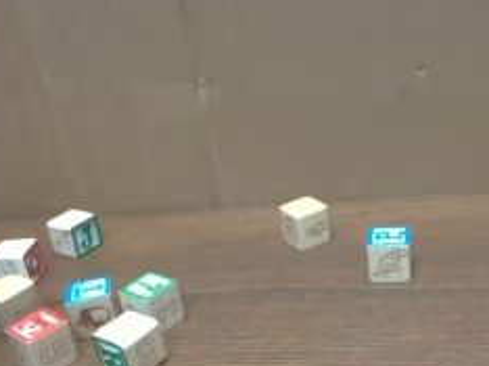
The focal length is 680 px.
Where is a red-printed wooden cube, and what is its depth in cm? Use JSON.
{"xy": [42, 335], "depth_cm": 42.6}
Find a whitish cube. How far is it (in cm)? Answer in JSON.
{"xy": [391, 239], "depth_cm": 47.7}
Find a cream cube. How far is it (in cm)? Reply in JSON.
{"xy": [130, 344], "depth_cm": 40.7}
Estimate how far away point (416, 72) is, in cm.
56.6
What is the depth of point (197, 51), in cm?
58.3
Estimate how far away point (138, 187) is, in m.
0.65
